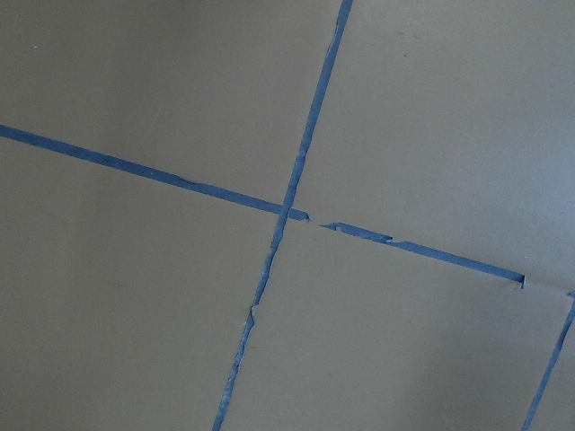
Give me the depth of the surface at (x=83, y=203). 386 millimetres.
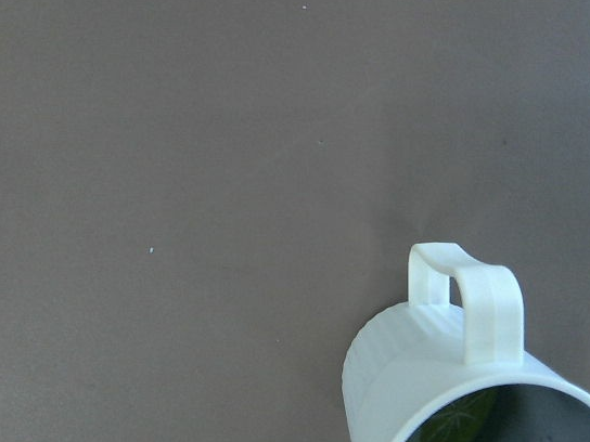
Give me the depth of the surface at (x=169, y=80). 225 millimetres.
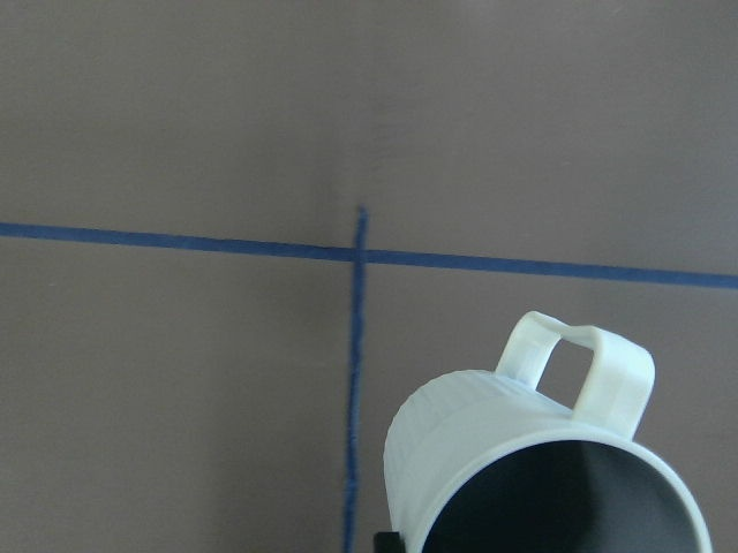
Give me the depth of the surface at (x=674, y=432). 400 millimetres.
